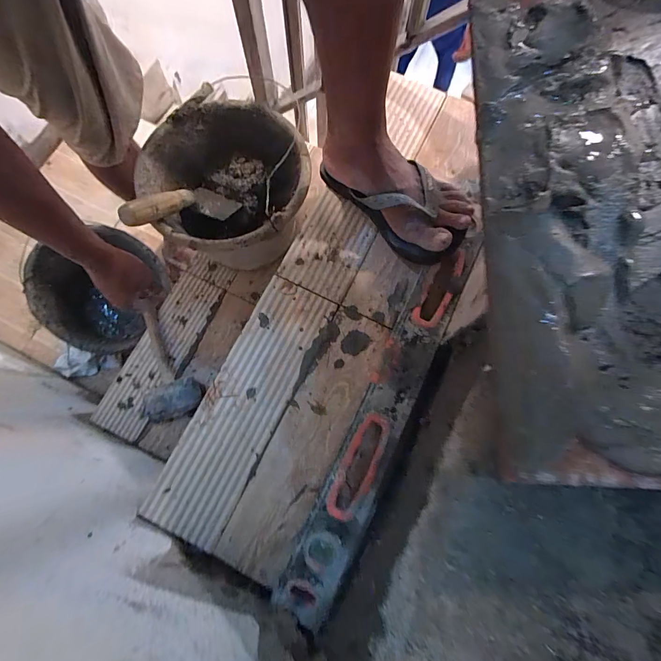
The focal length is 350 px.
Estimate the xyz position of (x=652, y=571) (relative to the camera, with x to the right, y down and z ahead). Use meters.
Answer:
(0.212, 0.159, 0.232)

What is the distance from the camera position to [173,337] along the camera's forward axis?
0.71 meters

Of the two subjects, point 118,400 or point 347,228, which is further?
point 118,400

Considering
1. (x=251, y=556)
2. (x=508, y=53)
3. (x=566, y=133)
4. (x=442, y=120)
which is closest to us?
(x=566, y=133)

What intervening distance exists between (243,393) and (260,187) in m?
0.43

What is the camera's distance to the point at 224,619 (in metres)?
0.31

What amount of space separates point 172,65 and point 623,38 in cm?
155.1

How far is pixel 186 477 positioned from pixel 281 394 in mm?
149

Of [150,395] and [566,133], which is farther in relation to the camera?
[150,395]

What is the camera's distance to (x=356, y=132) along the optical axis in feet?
1.41

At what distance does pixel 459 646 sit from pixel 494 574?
4.8cm

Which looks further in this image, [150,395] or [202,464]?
[150,395]

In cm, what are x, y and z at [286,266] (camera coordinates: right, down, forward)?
(-6.1, -8.8, 48.8)

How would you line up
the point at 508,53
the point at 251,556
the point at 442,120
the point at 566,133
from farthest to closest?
the point at 442,120 > the point at 251,556 > the point at 508,53 > the point at 566,133

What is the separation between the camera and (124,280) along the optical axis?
52.2cm

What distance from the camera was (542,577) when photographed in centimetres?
23.5

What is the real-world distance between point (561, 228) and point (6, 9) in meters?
0.59

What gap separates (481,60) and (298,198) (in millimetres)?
364

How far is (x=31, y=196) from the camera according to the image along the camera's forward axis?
38.6cm

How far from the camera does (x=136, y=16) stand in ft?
3.35

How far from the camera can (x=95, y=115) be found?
531 mm

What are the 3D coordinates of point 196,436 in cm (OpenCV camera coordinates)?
(-16.5, 13.1, 43.4)

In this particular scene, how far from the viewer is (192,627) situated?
286mm
